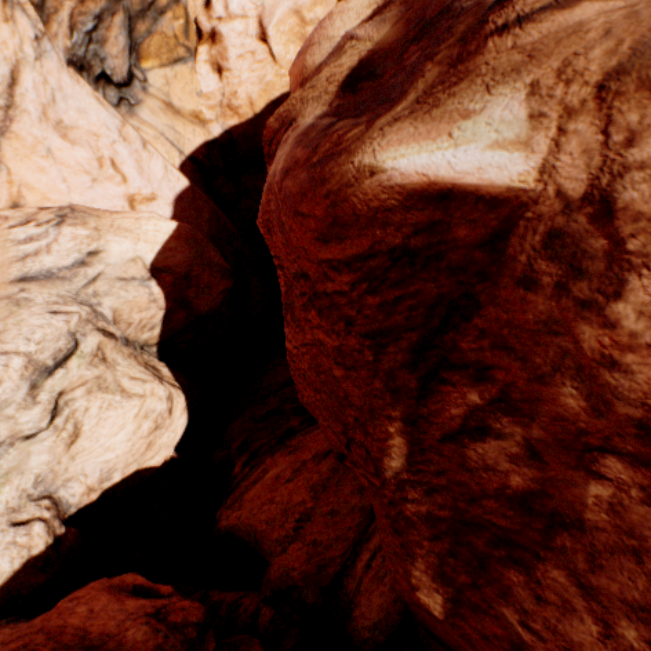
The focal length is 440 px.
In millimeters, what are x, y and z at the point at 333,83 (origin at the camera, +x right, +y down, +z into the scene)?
(124, -5020, 9489)

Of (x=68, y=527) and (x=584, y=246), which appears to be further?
(x=68, y=527)

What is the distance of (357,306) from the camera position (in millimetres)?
6000

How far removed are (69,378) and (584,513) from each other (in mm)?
9478

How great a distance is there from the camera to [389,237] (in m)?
5.25

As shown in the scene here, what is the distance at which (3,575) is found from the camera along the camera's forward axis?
743cm

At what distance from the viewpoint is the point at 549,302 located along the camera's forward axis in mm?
3968

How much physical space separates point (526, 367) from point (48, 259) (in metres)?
10.3

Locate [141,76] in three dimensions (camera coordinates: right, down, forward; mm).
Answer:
(-9272, -12403, 22156)

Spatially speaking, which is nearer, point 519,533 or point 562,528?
point 562,528

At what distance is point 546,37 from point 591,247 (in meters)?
2.42

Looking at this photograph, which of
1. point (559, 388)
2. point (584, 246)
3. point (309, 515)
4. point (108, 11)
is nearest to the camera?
point (584, 246)

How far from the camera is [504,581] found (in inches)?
201

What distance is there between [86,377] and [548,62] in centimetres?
983

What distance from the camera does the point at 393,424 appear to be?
19.0 ft

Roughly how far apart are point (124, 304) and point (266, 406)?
6.84 meters

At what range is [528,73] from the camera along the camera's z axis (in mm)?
4455

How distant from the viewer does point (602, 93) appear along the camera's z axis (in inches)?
157

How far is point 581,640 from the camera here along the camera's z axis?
4.60 m

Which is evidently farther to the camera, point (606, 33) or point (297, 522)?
point (297, 522)

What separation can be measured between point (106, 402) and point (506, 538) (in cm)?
885

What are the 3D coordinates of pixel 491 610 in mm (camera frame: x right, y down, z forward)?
(2010, 3480, 5353)

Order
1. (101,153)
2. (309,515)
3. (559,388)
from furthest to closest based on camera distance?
(101,153)
(309,515)
(559,388)
